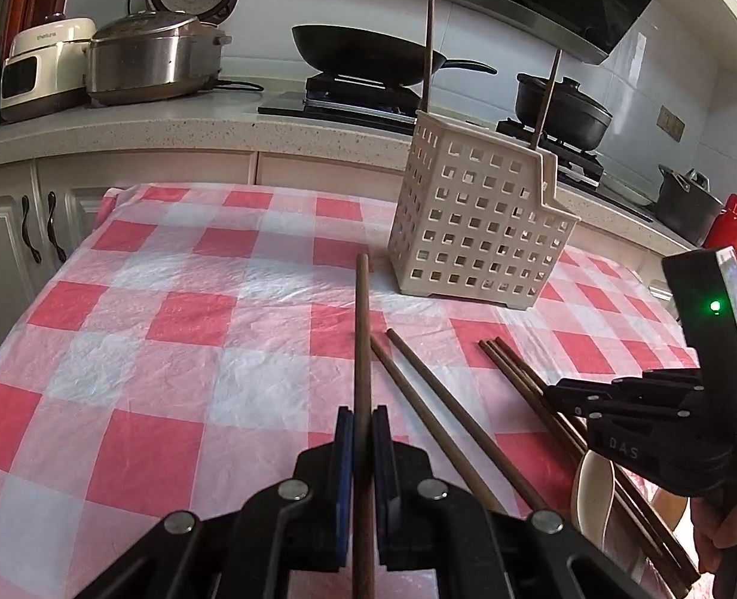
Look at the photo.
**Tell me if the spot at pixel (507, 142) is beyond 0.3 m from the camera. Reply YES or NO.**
NO

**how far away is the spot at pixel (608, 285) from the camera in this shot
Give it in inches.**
~18.6 in

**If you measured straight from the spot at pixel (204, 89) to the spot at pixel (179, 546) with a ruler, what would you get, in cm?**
~87.8 cm

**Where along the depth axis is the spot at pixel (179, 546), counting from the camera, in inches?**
~2.2 in

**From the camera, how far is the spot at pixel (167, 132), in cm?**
~38.4 cm

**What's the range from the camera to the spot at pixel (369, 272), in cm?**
~33.4 cm

